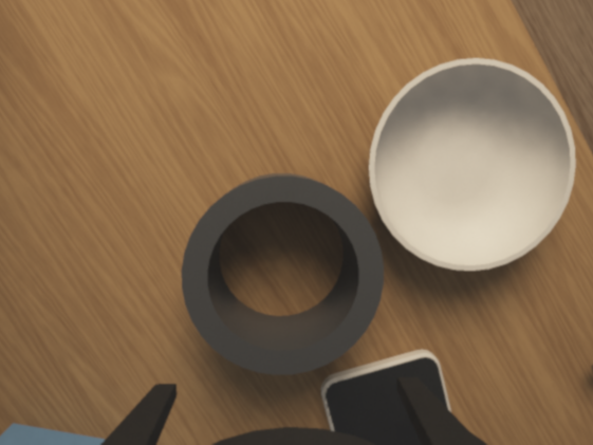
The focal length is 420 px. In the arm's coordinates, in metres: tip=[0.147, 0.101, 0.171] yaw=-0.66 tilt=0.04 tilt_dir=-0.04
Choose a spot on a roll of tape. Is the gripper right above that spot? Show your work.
Roll of tape: pixel (294, 332)
Spot straight below the gripper: (279, 273)
Gap right in the picture ≈ 0.007 m
Gap up in the picture ≈ -0.026 m
Picture right, in the arm's axes = (cos(yaw), sin(yaw)) = (cos(-0.66), sin(-0.66)) = (0.790, -0.613)
Picture up, in the arm's axes = (-sin(yaw), cos(yaw)) = (0.613, 0.790)
Move = gap right * picture right + gap up * picture up = 0.007 * (0.790, -0.613) + (-0.026) * (0.613, 0.790) = (-0.010, -0.025) m
New position = tip + move = (0.147, 0.101) + (-0.010, -0.025) = (0.137, 0.076) m
Distance to move = sqrt((-0.010)^2 + (-0.025)^2) = 0.027 m
Lined up (within 0.02 m)? 0.027 >= 0.02, so no
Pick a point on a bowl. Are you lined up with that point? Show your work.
Bowl: pixel (471, 164)
Spot straight below the gripper: (279, 273)
Gap right in the picture ≈ 0.119 m
Gap up in the picture ≈ 0.066 m
Picture right, in the arm's axes = (cos(yaw), sin(yaw)) = (cos(-0.66), sin(-0.66)) = (0.790, -0.613)
Picture up, in the arm's axes = (-sin(yaw), cos(yaw)) = (0.613, 0.790)
Move = gap right * picture right + gap up * picture up = 0.119 * (0.790, -0.613) + 0.066 * (0.613, 0.790) = (0.134, -0.021) m
New position = tip + move = (0.147, 0.101) + (0.134, -0.021) = (0.281, 0.080) m
Distance to move = sqrt(0.134^2 + (-0.021)^2) = 0.136 m
Lined up (within 0.02 m)? 0.136 >= 0.02, so no
